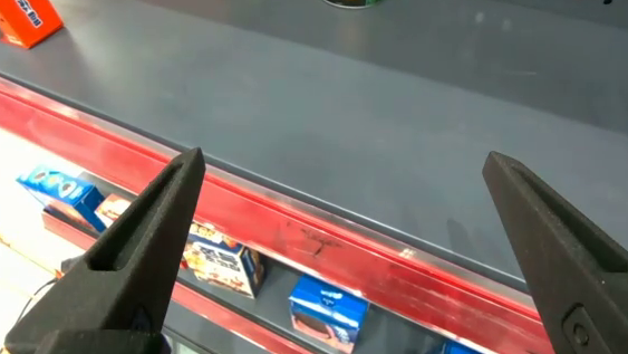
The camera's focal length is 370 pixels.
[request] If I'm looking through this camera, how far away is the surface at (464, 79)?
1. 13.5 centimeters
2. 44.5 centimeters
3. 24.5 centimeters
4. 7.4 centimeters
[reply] 3. 24.5 centimeters
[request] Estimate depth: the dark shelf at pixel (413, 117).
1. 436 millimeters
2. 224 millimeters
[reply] 2. 224 millimeters
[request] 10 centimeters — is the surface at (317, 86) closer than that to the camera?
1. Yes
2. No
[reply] 2. No
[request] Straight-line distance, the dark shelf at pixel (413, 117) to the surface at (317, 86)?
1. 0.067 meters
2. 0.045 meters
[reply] 1. 0.067 meters
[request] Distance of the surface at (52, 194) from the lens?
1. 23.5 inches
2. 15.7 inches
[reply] 1. 23.5 inches
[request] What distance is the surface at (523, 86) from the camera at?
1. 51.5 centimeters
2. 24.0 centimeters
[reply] 2. 24.0 centimeters
